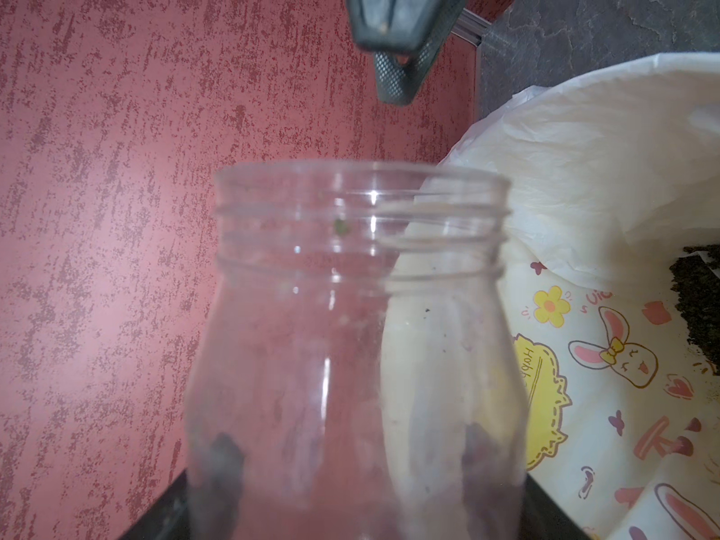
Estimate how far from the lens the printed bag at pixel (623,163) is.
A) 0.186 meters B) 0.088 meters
A
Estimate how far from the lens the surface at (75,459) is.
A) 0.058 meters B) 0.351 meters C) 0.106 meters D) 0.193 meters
B
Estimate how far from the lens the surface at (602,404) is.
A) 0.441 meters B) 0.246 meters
B
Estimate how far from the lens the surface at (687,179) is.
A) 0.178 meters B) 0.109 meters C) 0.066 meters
A
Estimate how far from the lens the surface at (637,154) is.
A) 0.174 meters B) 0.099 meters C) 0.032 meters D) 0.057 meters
A
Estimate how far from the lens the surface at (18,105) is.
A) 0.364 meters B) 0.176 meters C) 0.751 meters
A
